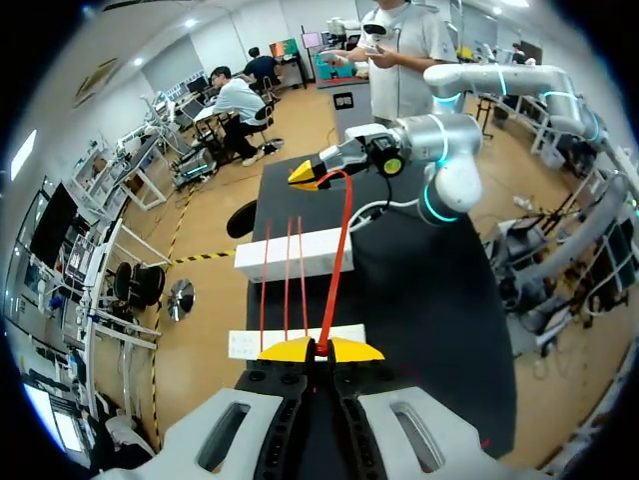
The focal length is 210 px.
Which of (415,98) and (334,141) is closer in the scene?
(415,98)

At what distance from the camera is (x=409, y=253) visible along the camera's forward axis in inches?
20.90

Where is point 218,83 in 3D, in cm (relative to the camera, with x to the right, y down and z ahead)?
(-112.2, -173.6, 151.6)

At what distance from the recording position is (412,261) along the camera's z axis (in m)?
0.518

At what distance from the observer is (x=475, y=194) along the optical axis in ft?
1.015

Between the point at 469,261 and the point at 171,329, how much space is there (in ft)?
6.677

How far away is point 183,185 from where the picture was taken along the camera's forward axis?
7.793 ft

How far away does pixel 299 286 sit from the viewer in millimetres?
543

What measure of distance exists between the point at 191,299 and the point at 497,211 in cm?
275.4

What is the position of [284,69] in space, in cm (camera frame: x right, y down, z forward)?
(-83.2, -368.4, 316.1)

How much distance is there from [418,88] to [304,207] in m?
0.795

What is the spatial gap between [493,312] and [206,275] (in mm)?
1840

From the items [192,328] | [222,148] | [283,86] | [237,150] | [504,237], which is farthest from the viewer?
[283,86]

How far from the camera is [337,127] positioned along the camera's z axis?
1632 millimetres

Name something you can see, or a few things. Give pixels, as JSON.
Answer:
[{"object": "thin red strap", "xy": [337, 250]}]

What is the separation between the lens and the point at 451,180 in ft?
1.045

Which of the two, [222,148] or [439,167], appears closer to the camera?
[439,167]

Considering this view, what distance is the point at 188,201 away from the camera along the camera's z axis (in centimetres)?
214.5
